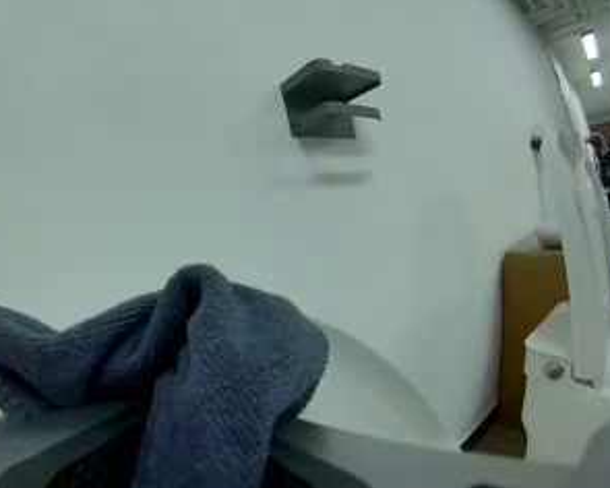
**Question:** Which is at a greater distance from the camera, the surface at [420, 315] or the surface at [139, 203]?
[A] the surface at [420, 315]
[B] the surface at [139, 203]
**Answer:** A

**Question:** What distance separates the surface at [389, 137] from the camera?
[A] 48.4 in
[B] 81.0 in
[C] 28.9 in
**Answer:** C

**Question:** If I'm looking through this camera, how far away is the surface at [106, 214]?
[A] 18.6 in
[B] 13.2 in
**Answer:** B

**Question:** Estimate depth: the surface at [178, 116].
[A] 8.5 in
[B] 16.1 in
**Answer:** B

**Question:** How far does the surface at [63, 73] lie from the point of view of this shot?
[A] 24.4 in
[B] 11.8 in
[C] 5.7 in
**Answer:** B

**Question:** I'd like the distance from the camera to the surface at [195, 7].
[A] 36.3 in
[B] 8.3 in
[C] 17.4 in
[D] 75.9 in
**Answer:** C

